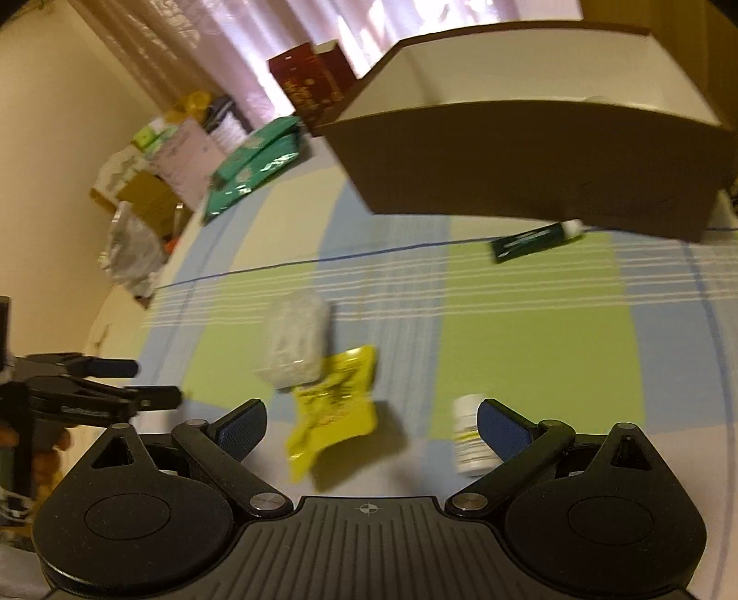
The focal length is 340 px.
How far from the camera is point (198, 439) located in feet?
0.256

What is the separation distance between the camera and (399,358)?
0.267 m

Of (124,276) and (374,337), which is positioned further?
(124,276)

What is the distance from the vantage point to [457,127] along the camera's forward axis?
0.222 m

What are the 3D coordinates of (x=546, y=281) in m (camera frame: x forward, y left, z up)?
(0.244, -0.139, 0.030)

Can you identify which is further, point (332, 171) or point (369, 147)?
point (332, 171)

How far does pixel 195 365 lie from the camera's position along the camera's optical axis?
370 millimetres

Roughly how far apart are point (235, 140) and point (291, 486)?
5.229 ft

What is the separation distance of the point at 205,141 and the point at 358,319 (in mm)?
1369

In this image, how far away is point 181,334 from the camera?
41.6 cm

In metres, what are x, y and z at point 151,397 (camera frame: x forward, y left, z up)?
(0.213, 0.159, -0.057)

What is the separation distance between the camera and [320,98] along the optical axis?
1.478 feet

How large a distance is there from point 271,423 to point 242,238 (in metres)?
0.290

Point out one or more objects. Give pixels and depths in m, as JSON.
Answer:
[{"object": "yellow pouch", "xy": [332, 410], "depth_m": 0.229}, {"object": "red carton", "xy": [309, 87], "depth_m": 0.436}, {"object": "brown box", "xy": [530, 170], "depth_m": 0.228}, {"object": "dark green tube", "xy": [530, 240], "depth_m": 0.258}, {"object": "small white bottle", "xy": [466, 434], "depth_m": 0.188}]

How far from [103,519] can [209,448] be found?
0.118 ft

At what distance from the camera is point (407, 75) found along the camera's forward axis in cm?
38.3

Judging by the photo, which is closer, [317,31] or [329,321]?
[329,321]

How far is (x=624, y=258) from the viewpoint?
0.220 metres
